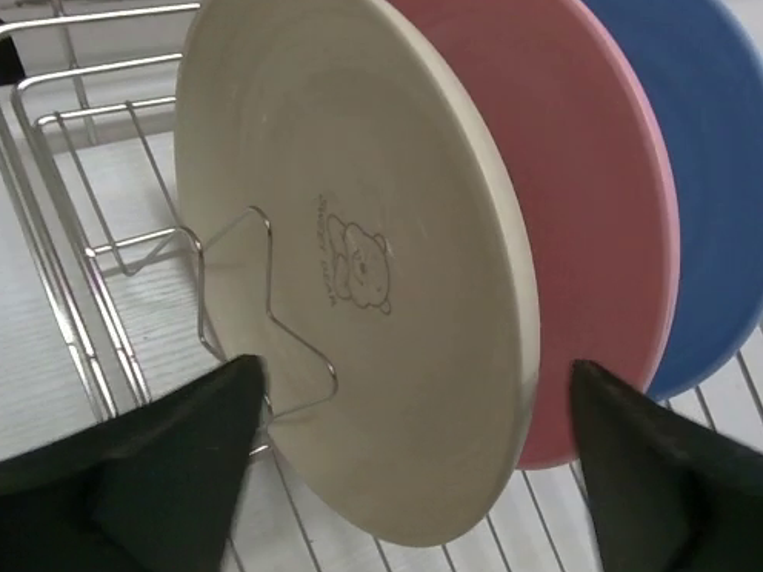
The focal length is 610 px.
If this photo were rotated 180 degrees, which side would the pink plate at pixel (554, 86) be on, right or left?
[A] right [B] left
B

Would tapping the light blue plate at pixel (703, 76) from the right move it closer to the middle of the image?
[A] no [B] yes
B

